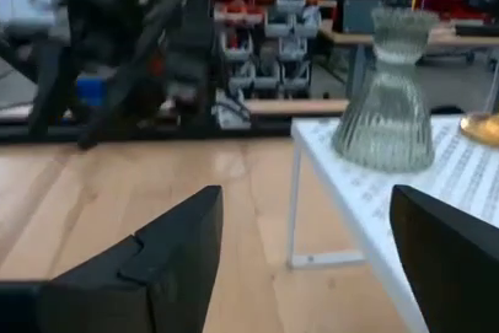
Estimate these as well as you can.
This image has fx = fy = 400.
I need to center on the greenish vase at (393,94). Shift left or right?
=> right
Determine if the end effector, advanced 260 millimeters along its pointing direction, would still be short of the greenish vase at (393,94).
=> no
